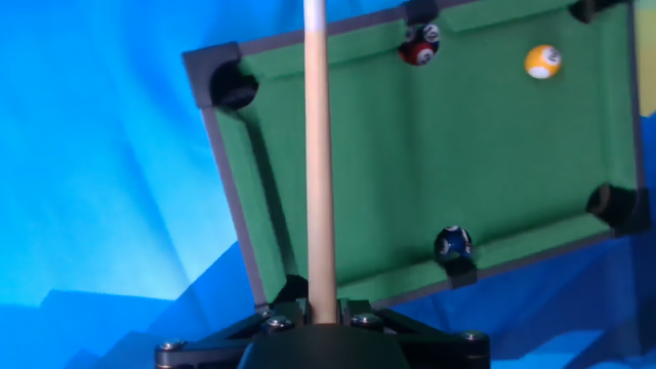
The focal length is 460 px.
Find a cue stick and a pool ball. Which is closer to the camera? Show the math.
Cue stick: pixel (322, 273), depth ≈ 16.6 cm
Pool ball: pixel (543, 60), depth ≈ 35.7 cm
Compare the depths: 16.6 < 35.7
Closer: cue stick
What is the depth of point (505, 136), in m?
0.391
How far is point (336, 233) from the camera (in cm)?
38.3
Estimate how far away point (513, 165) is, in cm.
39.7
